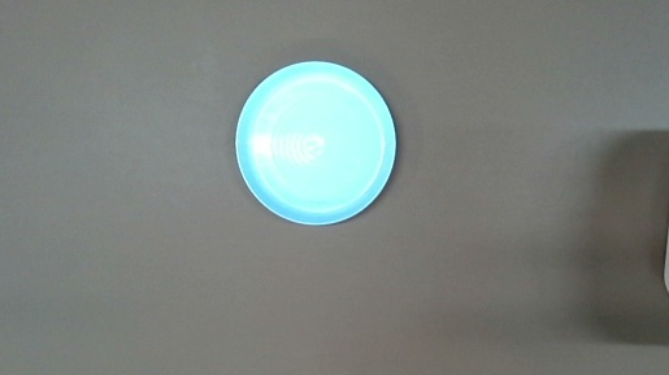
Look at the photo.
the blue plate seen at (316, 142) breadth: 0.186 meters.
